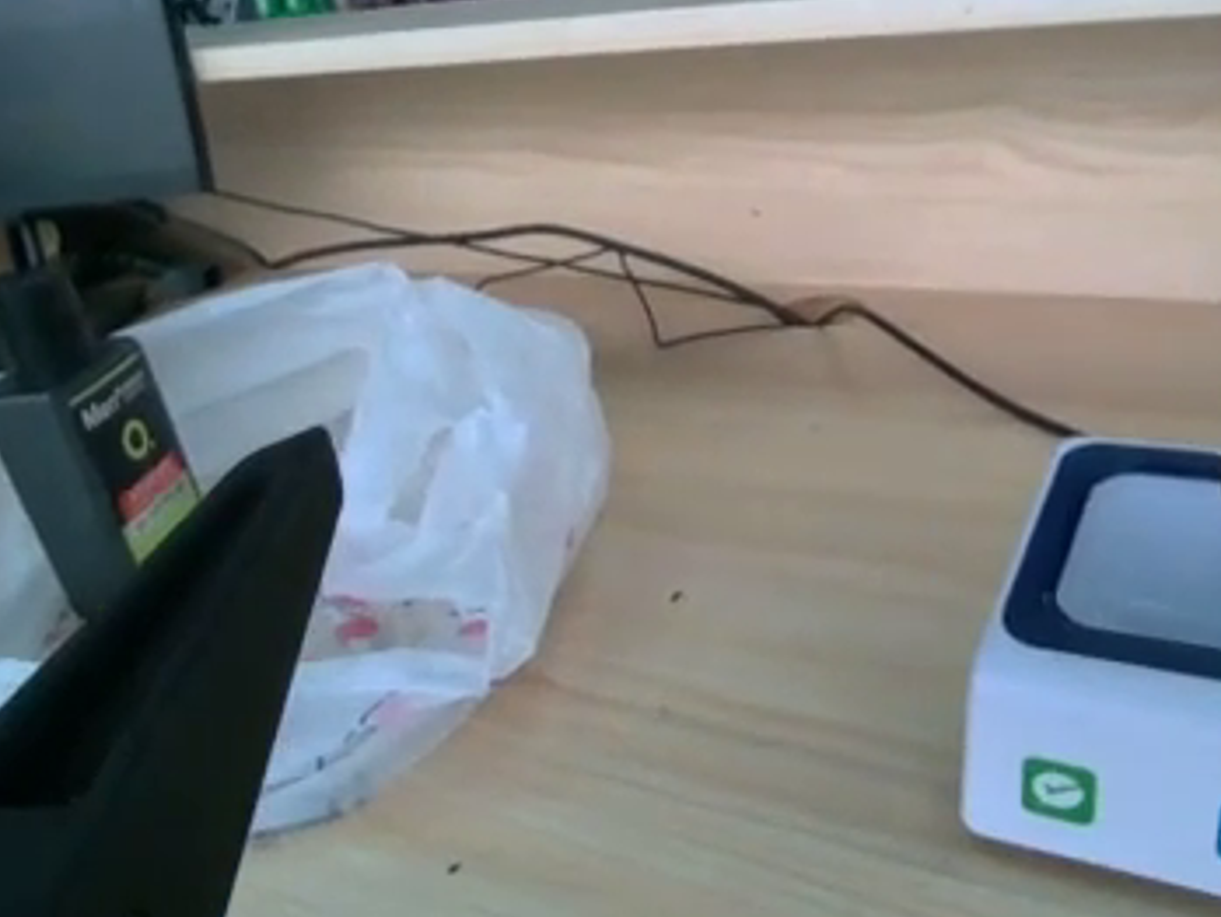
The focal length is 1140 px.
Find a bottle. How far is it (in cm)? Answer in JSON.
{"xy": [71, 407], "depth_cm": 43.7}
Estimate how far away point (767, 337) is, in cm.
61.8
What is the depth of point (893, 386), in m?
0.552
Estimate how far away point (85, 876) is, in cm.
7.1
